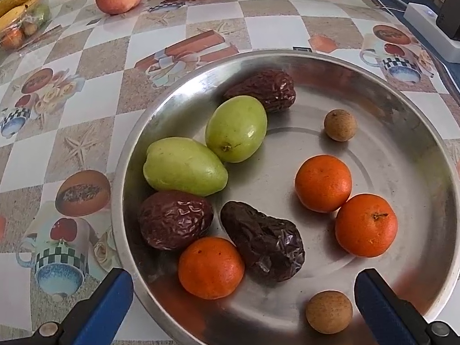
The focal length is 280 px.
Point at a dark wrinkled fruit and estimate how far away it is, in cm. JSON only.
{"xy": [269, 245], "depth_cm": 13.1}
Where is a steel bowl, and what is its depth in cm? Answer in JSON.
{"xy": [254, 333], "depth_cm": 13.6}
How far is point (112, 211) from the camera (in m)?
0.144
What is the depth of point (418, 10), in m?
0.270
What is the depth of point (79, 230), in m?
0.171
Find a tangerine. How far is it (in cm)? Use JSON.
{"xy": [211, 267], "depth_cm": 13.3}
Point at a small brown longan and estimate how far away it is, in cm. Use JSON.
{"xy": [338, 123], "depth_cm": 18.4}
